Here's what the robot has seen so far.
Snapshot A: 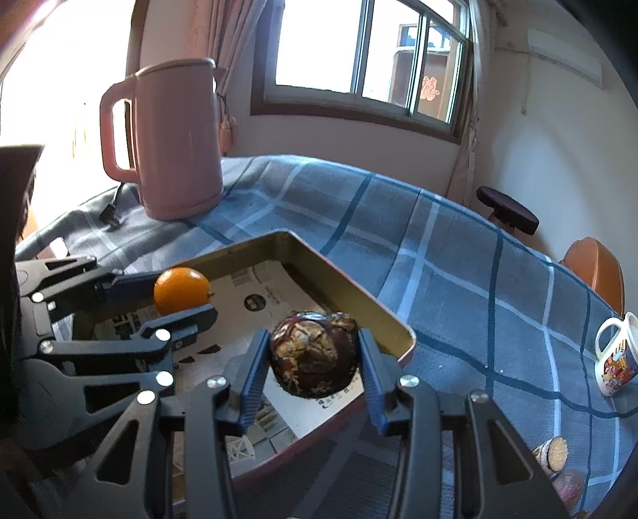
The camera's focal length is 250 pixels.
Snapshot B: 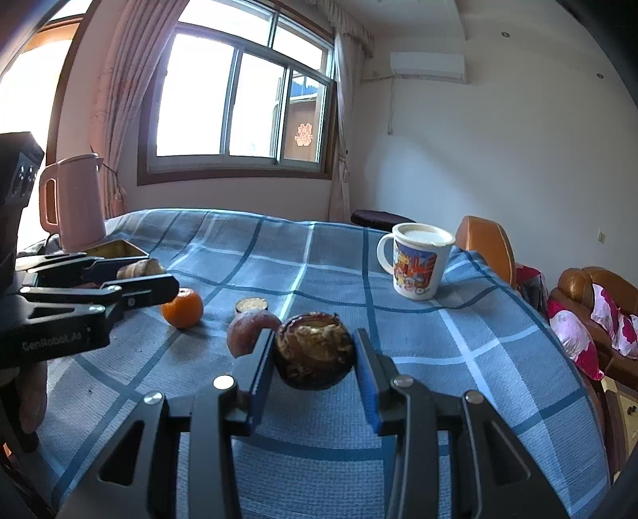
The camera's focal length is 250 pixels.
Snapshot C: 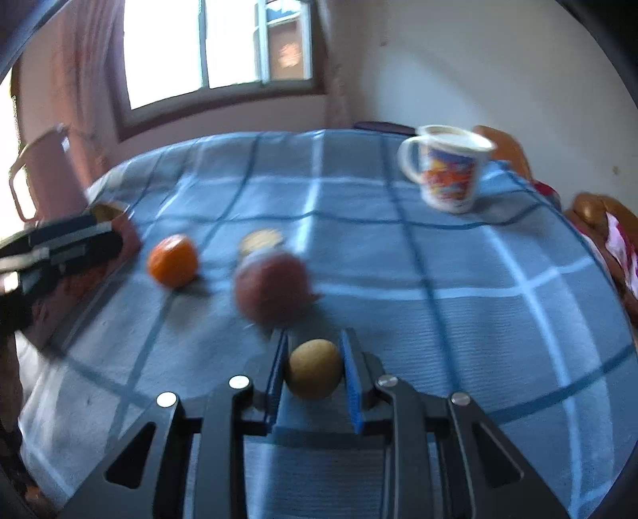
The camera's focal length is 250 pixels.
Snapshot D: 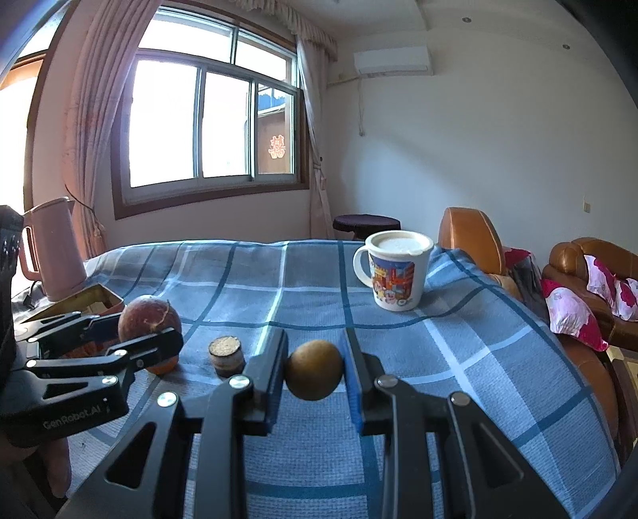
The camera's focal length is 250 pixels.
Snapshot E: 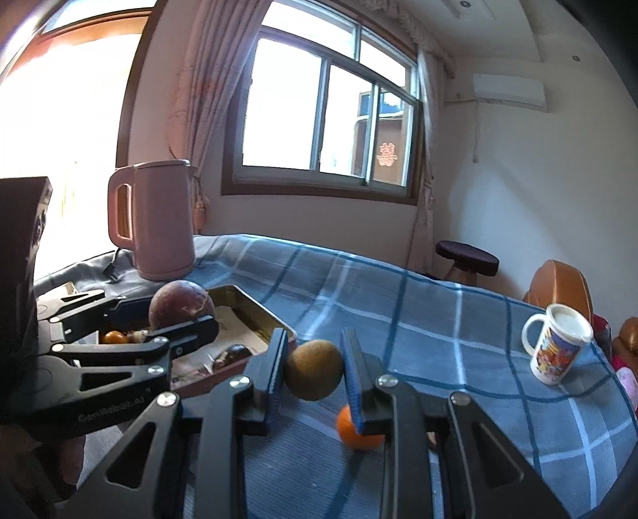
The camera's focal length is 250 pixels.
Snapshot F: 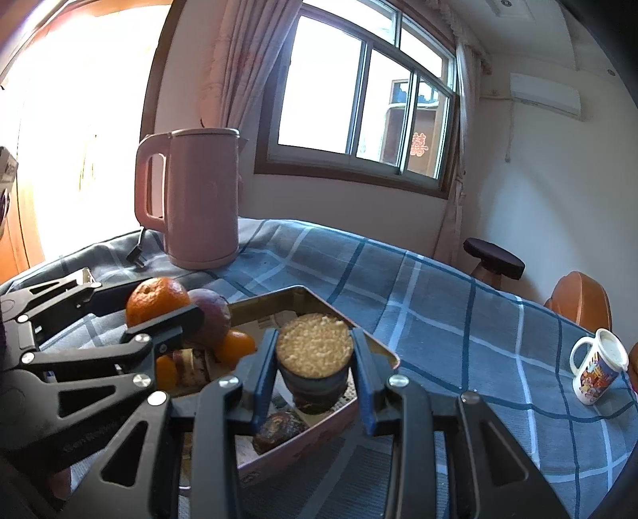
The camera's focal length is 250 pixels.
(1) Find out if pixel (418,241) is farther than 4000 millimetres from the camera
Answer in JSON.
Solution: {"answer": false}
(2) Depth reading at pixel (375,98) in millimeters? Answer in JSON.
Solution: {"answer_mm": 1311}
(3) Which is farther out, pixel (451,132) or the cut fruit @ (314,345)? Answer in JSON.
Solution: {"answer": "pixel (451,132)"}
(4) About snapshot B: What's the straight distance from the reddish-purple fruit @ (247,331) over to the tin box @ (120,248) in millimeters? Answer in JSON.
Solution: {"answer_mm": 351}
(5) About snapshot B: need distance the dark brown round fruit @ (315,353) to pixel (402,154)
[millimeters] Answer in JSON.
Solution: {"answer_mm": 2627}
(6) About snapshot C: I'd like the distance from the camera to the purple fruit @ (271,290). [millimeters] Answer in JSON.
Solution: {"answer_mm": 132}
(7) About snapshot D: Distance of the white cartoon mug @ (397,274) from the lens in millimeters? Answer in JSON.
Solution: {"answer_mm": 307}
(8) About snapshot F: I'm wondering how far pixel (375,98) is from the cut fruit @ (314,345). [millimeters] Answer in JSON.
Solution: {"answer_mm": 1773}
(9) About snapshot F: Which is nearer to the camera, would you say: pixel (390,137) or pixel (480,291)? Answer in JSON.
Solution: {"answer": "pixel (480,291)"}
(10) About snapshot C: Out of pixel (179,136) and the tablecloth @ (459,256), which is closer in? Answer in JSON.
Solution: {"answer": "tablecloth @ (459,256)"}
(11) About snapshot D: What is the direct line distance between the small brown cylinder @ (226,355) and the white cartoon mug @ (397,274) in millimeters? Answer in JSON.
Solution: {"answer_mm": 228}
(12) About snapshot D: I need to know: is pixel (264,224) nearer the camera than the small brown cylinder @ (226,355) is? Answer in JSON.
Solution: {"answer": false}
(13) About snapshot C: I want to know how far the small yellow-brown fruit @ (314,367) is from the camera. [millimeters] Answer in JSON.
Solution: {"answer_mm": 96}
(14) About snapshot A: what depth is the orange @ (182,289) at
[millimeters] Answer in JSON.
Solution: {"answer_mm": 134}
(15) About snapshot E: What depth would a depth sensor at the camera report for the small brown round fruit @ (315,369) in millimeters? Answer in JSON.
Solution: {"answer_mm": 96}
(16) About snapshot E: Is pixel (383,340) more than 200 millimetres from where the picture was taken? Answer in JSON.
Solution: {"answer": true}
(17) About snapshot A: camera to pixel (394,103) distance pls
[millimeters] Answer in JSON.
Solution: {"answer_mm": 1270}
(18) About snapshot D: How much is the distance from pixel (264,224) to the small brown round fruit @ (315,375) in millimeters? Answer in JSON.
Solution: {"answer_mm": 2000}
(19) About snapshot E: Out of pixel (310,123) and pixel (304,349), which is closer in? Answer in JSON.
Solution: {"answer": "pixel (304,349)"}
